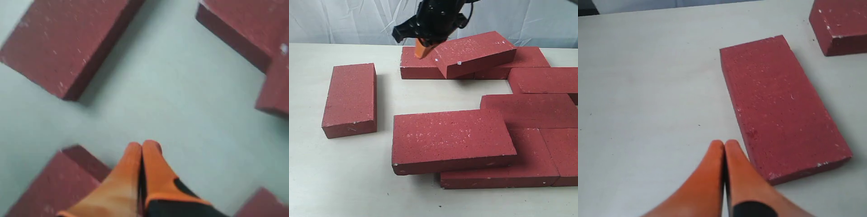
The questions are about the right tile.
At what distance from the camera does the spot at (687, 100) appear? 15.9in
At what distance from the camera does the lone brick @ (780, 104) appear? 12.8in
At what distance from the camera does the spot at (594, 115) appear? 15.9in
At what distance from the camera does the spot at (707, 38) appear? 19.4in
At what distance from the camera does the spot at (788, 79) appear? 13.9in
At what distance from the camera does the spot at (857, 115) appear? 14.2in
